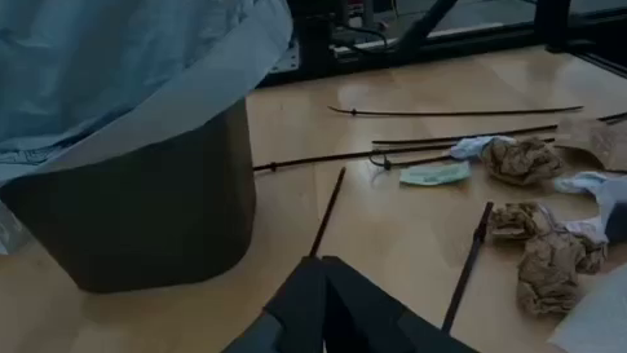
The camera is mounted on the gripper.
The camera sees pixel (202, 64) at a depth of 22.2 cm.
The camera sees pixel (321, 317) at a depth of 7.0 cm.
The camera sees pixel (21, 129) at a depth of 21.2 cm.
